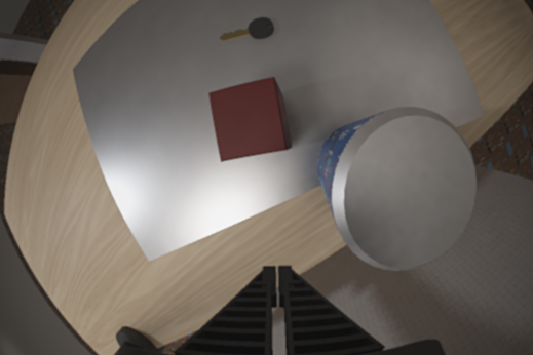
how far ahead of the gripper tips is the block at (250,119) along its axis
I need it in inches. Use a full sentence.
Measured along the approach axis, the fingertips are short of the block at (250,119) by 2.1 inches.
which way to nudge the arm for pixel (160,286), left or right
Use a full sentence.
Relative to the end effector, pixel (160,286) falls on the left.
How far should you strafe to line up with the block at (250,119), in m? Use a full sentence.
The arm's lateral step to align the jaws with the block at (250,119) is 0.015 metres left.
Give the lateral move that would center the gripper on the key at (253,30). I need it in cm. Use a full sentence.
Seen from the wrist camera, the key at (253,30) is offset from the fingertips by 1.9 centimetres left.
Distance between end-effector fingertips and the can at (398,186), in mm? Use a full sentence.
Right now, the can at (398,186) is 72 millimetres from the gripper tips.
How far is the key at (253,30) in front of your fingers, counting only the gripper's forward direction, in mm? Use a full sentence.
The gripper's remaining advance to be level with the key at (253,30) is 133 millimetres.
